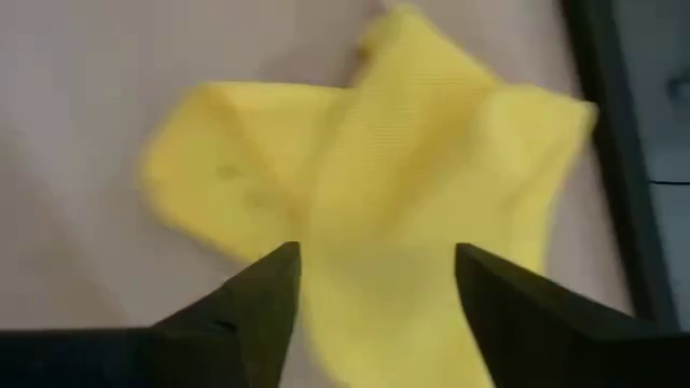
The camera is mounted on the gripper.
Move the jaws to point at the yellow cloth seen at (367, 184): how far each way? 0.001 metres left, then 0.000 metres up
After going 0.1 metres forward, am I still short of the yellow cloth seen at (367, 184)? nope
